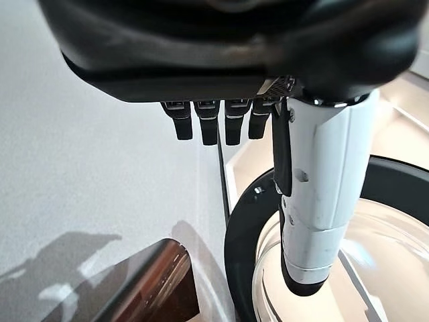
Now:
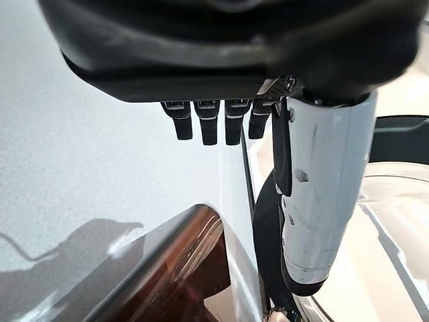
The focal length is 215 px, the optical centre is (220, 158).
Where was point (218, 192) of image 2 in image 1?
[195, 210]
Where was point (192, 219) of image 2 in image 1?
[160, 254]
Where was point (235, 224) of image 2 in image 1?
[210, 242]
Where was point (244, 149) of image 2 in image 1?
[221, 164]
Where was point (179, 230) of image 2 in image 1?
[147, 266]
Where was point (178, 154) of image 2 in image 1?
[154, 171]
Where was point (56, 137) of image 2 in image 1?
[23, 156]
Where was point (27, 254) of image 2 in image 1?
out of view
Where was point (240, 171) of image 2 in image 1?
[217, 186]
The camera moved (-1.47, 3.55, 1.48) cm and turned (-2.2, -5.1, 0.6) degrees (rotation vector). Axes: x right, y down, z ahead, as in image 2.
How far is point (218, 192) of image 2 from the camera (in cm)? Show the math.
Match in image 1: (195, 210)
Lens distortion: small
Without the rotation = (195, 210) rotated by (2.2, 5.1, -0.6) degrees = (215, 201)
Disparity in y = 201 - 192 = 9 px, too small to triangulate
Estimated depth ≈ 86.0 cm
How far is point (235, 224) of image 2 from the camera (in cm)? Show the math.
Match in image 1: (210, 242)
Lens distortion: small
Without the rotation = (210, 242) rotated by (2.2, 5.1, -0.6) degrees = (230, 233)
Disparity in y = 233 - 224 = 9 px, too small to triangulate
Estimated depth ≈ 80.8 cm
